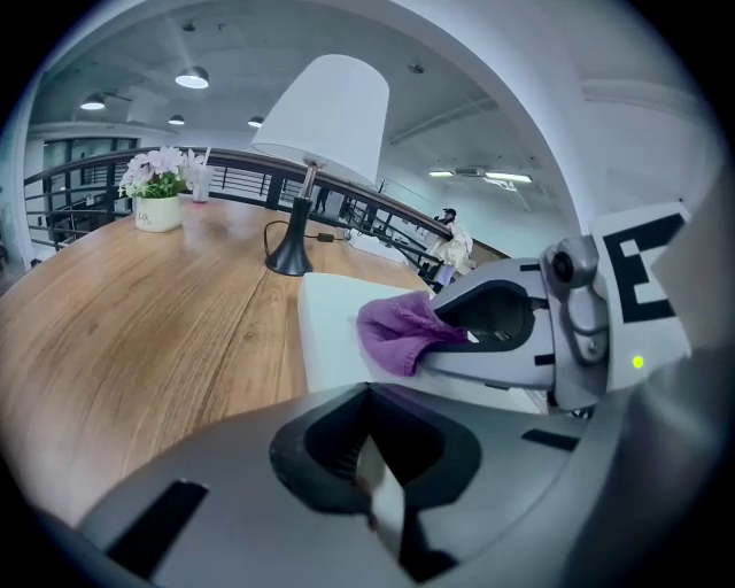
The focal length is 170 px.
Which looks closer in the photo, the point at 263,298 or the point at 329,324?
the point at 329,324

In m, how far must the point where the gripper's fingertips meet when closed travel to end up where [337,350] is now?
0.04

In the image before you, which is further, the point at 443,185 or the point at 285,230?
the point at 443,185

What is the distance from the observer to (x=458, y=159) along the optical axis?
377.4cm

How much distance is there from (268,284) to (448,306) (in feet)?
0.86

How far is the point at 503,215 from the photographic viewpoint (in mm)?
3899

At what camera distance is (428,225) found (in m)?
1.03

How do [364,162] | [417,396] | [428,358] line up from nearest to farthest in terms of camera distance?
[417,396] → [428,358] → [364,162]

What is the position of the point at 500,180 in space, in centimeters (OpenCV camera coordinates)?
(314.3, -270.4, 300.3)

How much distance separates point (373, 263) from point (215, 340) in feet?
1.53

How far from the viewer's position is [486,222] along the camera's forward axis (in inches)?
170.71

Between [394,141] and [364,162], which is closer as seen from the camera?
[364,162]

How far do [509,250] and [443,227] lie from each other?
447.3 cm

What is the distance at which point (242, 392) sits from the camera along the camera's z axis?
121 millimetres

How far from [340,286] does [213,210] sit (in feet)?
2.05

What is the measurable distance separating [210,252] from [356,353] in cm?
34.6

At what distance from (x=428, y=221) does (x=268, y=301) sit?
3.518 ft

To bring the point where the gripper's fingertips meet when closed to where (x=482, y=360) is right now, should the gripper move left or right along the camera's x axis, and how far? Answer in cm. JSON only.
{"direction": "right", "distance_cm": 6.7}

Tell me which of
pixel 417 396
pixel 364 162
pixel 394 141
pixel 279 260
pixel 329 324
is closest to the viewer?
pixel 417 396

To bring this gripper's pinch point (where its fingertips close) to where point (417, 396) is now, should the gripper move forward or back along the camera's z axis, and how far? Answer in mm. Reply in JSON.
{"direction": "back", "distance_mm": 27}

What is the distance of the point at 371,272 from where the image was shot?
47.2 centimetres

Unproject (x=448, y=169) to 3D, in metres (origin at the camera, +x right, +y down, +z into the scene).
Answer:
(2.574, -3.958, 4.389)

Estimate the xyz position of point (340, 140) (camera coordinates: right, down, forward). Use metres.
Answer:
(-0.034, -0.210, 0.186)

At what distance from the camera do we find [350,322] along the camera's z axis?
0.536ft

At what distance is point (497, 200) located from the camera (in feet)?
13.02

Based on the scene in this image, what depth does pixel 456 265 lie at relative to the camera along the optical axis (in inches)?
45.97

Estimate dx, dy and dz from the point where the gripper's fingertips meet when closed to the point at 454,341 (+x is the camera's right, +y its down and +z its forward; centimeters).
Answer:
(6.0, -1.8, 1.3)
